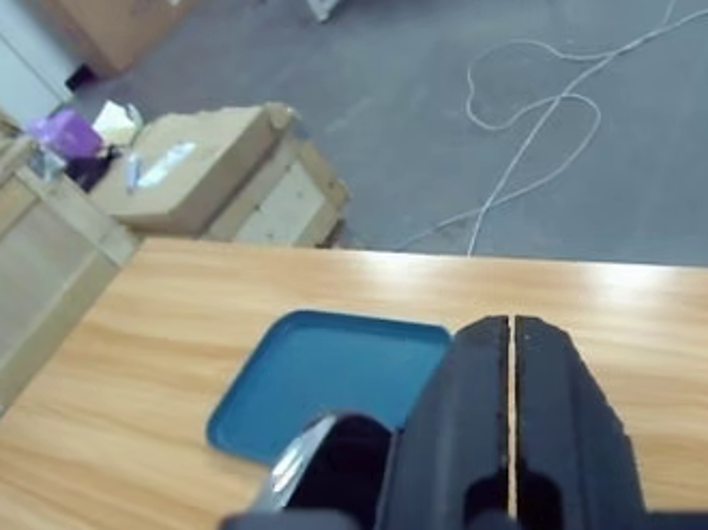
the spot at pixel (307, 342) camera depth ... 0.67 m
depth reading for the spot at pixel (541, 177) ... 1.89 m
the spot at pixel (428, 187) camera depth ... 2.12 m
